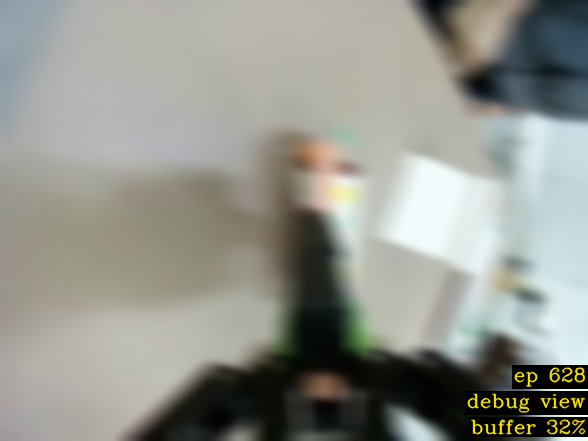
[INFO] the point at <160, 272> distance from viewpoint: 185mm
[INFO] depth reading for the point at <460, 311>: 857mm
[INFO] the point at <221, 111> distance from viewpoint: 179mm
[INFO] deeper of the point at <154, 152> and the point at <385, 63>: The point at <385, 63>
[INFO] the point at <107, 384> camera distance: 177mm
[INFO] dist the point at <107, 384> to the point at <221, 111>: 187mm
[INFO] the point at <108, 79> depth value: 128mm
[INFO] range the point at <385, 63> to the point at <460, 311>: 792mm
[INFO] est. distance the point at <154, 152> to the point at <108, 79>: 47mm
